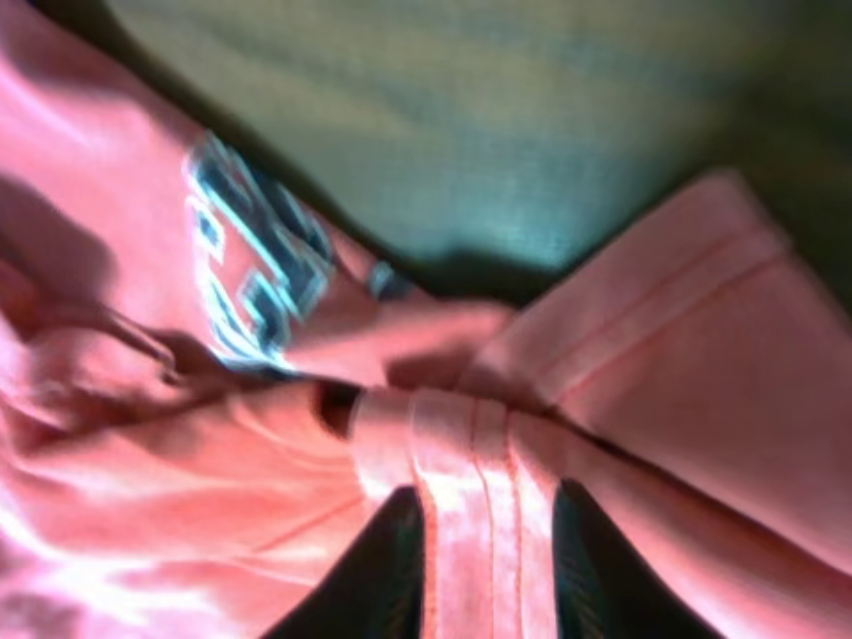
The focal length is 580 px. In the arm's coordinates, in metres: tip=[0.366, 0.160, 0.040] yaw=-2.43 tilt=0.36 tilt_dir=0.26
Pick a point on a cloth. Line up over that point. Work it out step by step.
Cloth: pixel (164, 481)
Spot straight below the gripper: (520, 461)
Error right in the picture ≈ -0.112 m
Error up in the picture ≈ -0.033 m
Picture right, in the arm's axes = (cos(yaw), sin(yaw)) = (cos(-2.43), sin(-2.43)) = (-0.757, -0.653)
Picture up, in the arm's axes = (-sin(yaw), cos(yaw)) = (0.653, -0.757)
Move = error right · picture right + error up · picture up = -0.112 · (-0.757, -0.653) + (-0.033) · (0.653, -0.757) = (0.063, 0.098) m
New position = tip + move = (0.366, 0.160) + (0.063, 0.098) = (0.429, 0.258) m
Length of the move = √(0.063² + 0.098²) = 0.117 m
Already lined up (within 0.02 m)? 0.117 ≥ 0.02, so no
